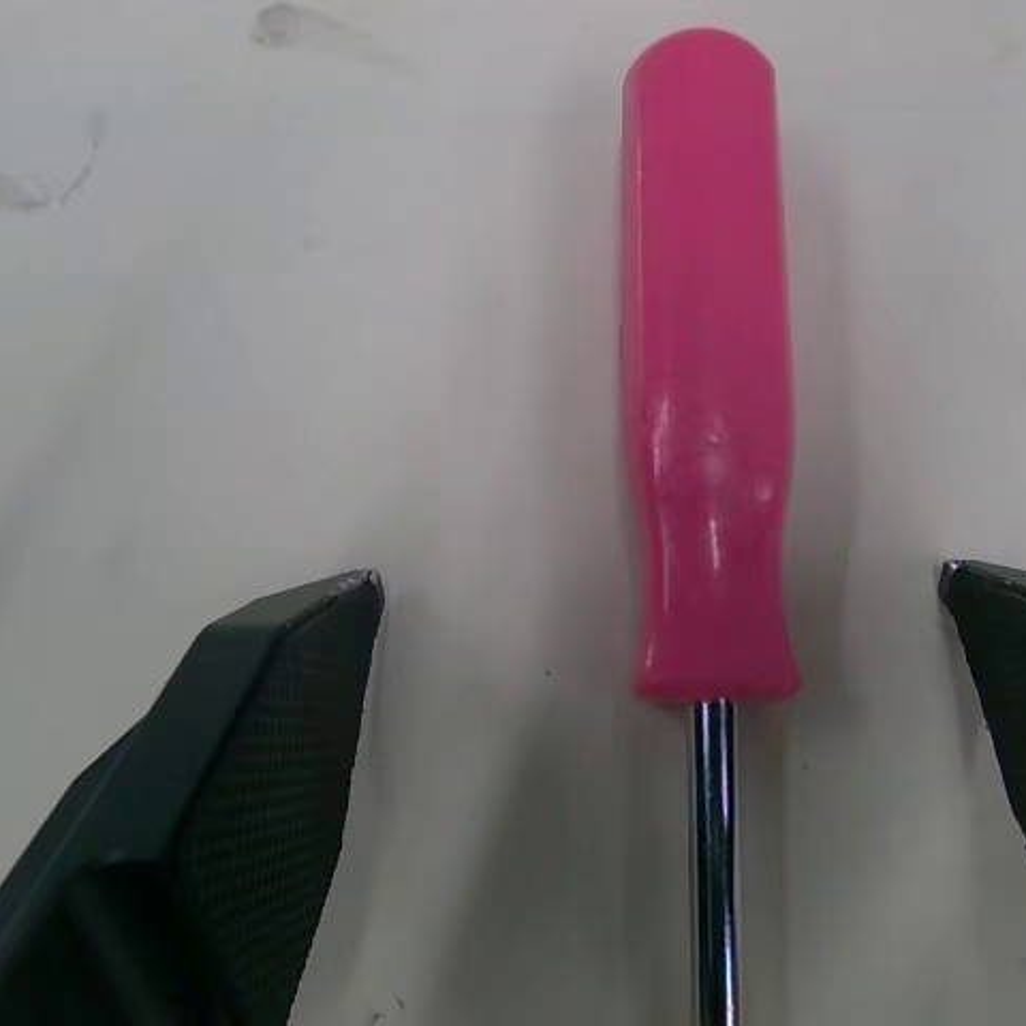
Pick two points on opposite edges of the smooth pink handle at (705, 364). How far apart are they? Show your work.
Actual size ~ 1.9 cm
Endpoints: (622, 367), (789, 363)
Size in pixels = sqrt((789 - 622)**2 + (367 - 363)**2) = 167 px
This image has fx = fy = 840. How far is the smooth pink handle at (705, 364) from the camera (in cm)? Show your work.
Distance = focal length * actual size / size in pixels = 840 * 1.9 / 167 = 9.6 cm
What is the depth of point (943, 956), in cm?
8.6
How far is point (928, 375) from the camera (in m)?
0.10
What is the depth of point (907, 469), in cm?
10.1
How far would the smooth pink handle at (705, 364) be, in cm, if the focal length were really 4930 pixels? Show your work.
Distance = focal length * actual size / size in pixels = 4930 * 1.9 / 167 = 56.1 cm
